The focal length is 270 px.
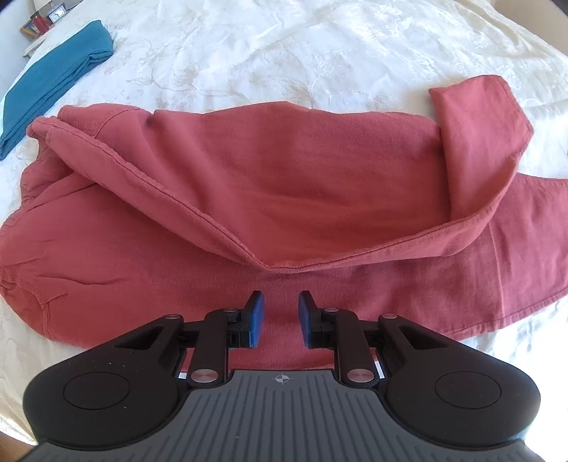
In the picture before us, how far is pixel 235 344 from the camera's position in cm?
9.9

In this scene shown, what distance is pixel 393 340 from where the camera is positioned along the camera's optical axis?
0.079 m

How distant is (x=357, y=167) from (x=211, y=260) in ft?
0.534

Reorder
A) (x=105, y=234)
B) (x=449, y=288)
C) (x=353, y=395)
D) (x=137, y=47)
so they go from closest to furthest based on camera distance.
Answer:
(x=353, y=395)
(x=449, y=288)
(x=105, y=234)
(x=137, y=47)

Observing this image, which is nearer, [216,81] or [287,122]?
[287,122]

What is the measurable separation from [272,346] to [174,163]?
7.74 inches

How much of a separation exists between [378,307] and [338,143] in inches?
6.33

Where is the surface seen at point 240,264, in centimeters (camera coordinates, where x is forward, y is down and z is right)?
(21.3, 2.0, -3.4)

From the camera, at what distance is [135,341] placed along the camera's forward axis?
0.080 metres

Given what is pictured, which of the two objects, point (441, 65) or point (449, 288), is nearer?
point (449, 288)

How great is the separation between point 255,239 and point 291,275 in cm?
4.2

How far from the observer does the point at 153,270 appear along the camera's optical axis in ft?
0.764

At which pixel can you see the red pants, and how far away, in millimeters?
(284, 185), 246 millimeters

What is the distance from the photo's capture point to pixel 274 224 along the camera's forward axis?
226 mm

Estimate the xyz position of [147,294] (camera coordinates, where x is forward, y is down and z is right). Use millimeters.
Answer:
(227, 52, -130)

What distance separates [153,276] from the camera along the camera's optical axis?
0.759ft

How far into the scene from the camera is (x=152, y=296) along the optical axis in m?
0.224

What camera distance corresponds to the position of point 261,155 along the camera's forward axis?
0.255 meters

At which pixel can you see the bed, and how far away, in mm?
(320, 46), 338 mm
